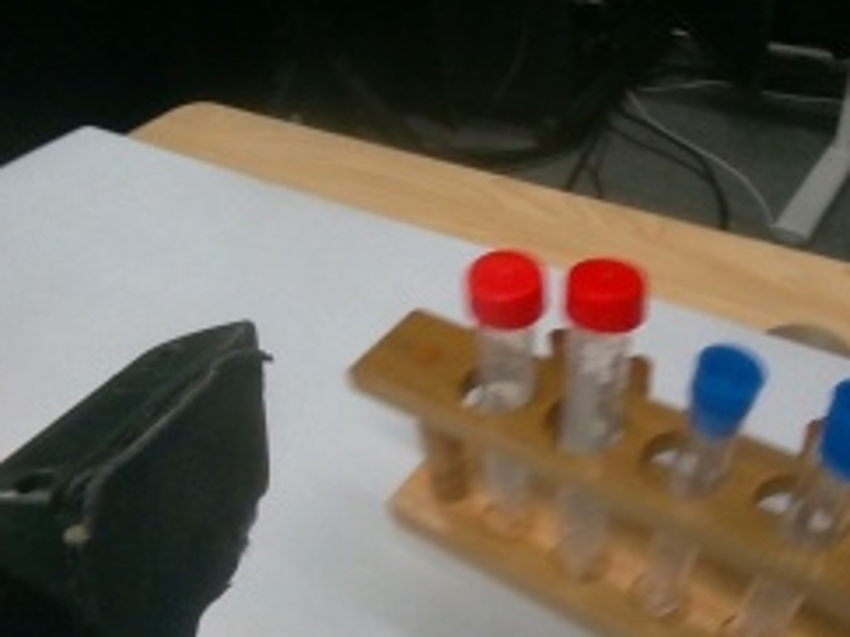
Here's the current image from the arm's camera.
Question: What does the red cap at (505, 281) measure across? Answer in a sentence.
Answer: The width across the red cap at (505, 281) works out to 1.8 cm.

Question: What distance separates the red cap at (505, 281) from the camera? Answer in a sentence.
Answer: The depth of the red cap at (505, 281) is 19.1 cm.

